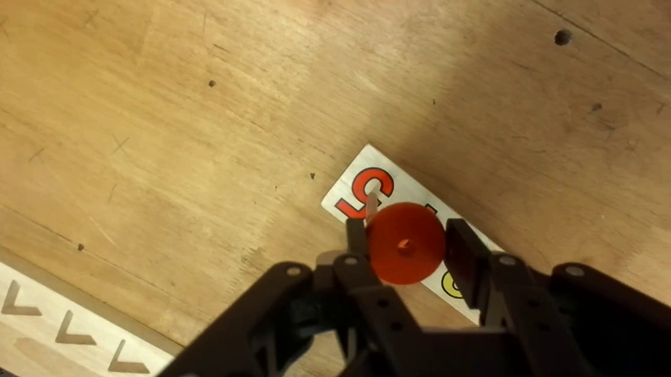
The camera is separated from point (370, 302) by 9.7 centimetres.
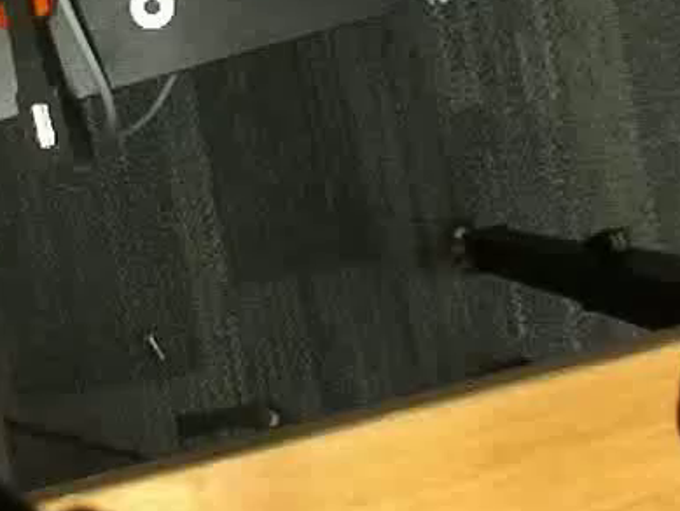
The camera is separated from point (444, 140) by 132.3 centimetres.
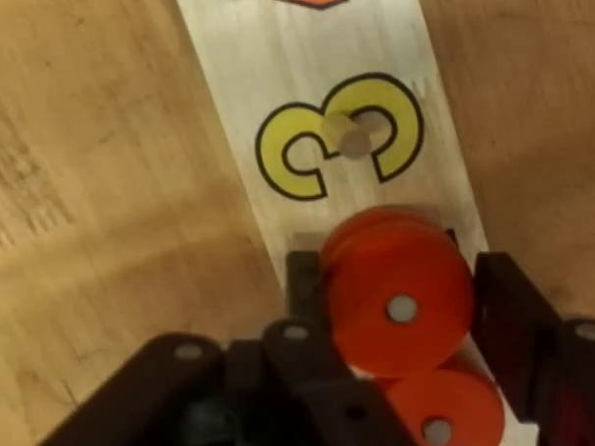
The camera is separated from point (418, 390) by 18.2 centimetres.
